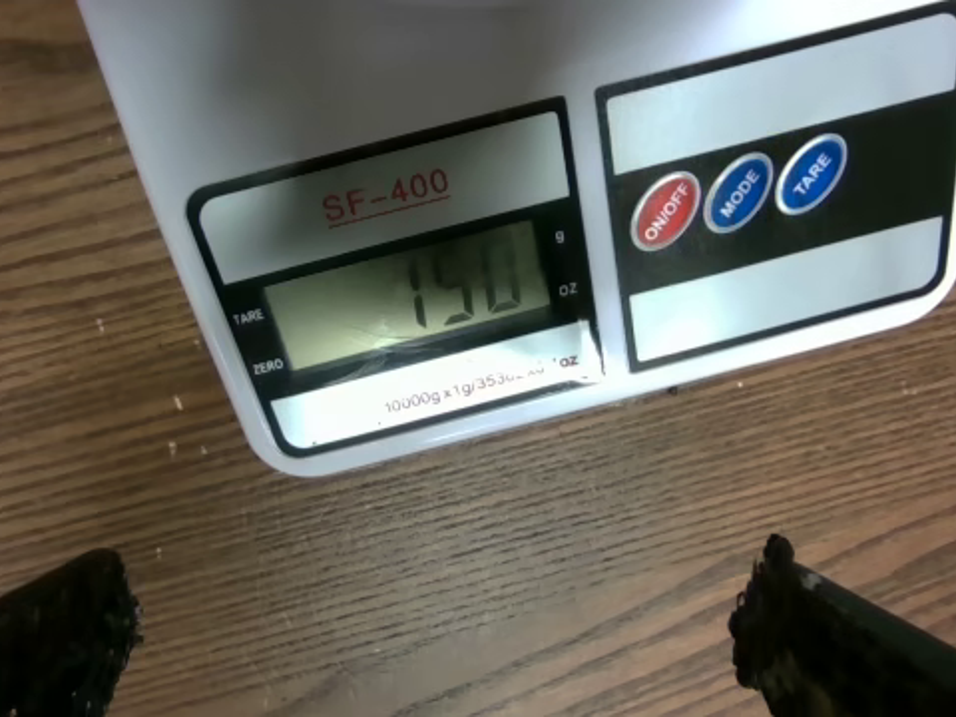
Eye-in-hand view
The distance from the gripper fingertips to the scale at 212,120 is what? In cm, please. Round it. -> 8
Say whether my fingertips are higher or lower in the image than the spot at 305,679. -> higher
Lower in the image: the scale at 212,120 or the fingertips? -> the fingertips
